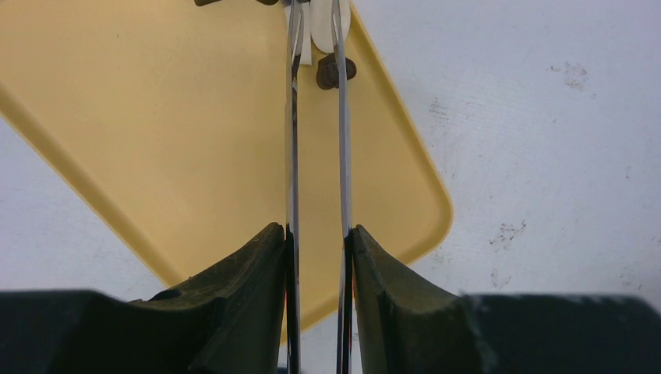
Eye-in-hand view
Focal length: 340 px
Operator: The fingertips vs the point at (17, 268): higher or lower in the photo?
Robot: Higher.
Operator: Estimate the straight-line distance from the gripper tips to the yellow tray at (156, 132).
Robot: Approximately 15.3 centimetres.
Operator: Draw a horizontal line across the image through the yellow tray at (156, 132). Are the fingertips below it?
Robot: Yes.
